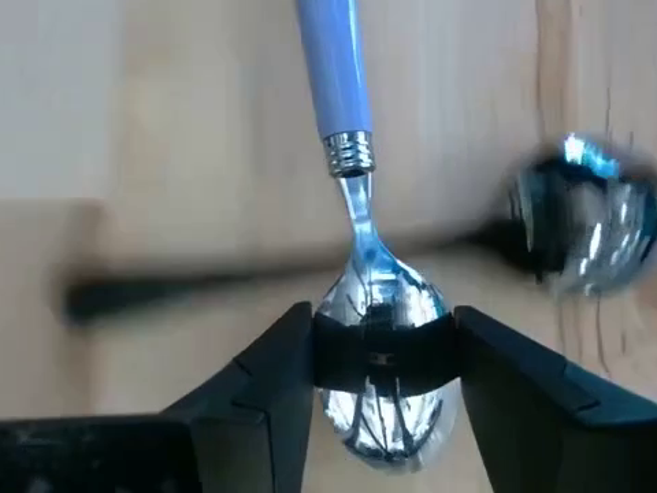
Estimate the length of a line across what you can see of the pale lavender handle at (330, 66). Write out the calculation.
True size ≈ 1.3 cm
Endpoints: (309, 69), (361, 62)
Size in the image = √((361 − 309)² + (69 − 62)²) = 52 px
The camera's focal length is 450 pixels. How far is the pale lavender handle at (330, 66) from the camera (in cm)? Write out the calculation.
Depth = focal length × true size / size in the image = 450 × 1.3 / 52 = 11.2 cm
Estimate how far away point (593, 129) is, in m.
0.121
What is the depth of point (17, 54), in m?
0.132
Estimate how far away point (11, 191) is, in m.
0.128
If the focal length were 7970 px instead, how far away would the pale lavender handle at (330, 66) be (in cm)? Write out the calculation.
Depth = focal length × true size / size in the image = 7970 × 1.3 / 52 = 199.2 cm
